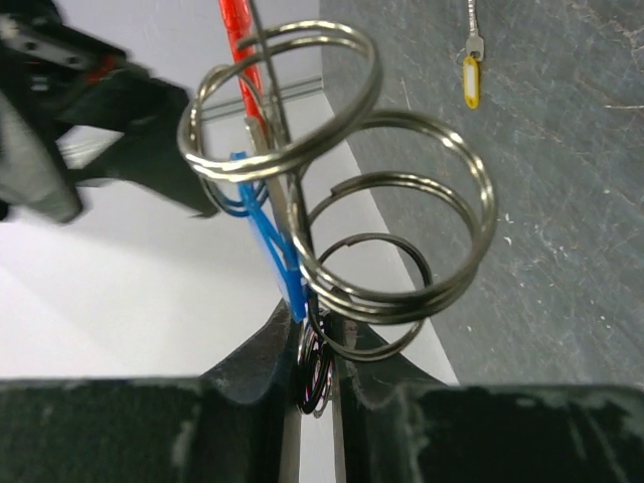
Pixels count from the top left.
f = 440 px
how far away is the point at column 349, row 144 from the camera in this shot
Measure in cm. 91.1 centimetres
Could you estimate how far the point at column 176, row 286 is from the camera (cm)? 82.6 centimetres
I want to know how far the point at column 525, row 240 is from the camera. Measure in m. 0.398 metres
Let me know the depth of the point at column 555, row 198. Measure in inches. 13.4 inches
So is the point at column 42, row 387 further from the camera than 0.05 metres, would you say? no
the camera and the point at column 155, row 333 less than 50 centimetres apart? no
